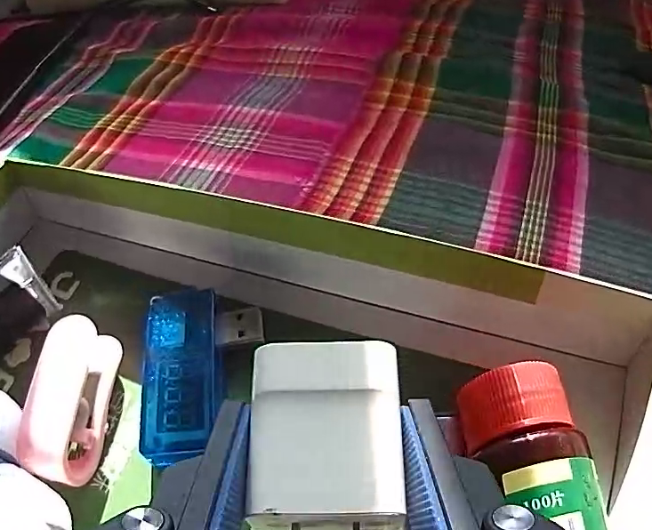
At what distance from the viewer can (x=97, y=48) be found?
32.7cm

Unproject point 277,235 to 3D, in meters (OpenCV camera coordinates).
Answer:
(-0.015, -0.009, 0.164)

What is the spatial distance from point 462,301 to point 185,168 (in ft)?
0.450

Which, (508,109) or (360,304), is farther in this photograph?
(508,109)

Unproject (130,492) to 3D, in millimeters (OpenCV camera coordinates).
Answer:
(-56, 64, 139)

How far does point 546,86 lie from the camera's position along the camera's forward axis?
0.253 metres

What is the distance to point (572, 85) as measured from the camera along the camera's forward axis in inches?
9.97

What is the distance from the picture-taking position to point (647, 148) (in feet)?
0.717

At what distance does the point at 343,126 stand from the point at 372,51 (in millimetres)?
73

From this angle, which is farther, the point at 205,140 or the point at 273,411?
the point at 205,140

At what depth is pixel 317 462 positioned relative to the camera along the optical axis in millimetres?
104

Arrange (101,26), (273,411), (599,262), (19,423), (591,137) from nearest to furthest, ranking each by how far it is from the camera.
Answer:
1. (273,411)
2. (19,423)
3. (599,262)
4. (591,137)
5. (101,26)

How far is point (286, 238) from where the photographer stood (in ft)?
0.535

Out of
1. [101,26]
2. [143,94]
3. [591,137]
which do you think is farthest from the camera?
[101,26]

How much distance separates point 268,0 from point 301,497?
327 millimetres

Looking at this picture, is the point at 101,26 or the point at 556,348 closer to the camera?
the point at 556,348

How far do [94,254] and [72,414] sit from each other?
8.4 cm

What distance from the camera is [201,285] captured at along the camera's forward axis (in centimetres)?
18.5

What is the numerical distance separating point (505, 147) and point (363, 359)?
0.144m

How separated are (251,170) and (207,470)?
15.5 cm

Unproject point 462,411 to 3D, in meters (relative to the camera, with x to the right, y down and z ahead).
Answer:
(0.034, 0.036, 0.128)

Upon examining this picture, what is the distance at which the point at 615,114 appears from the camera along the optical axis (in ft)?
0.775

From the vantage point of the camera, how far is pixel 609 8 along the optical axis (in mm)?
318
